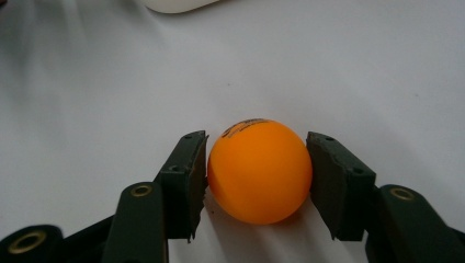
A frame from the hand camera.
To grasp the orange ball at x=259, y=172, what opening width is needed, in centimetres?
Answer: 3 centimetres.
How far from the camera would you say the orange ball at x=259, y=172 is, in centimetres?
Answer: 7 centimetres.
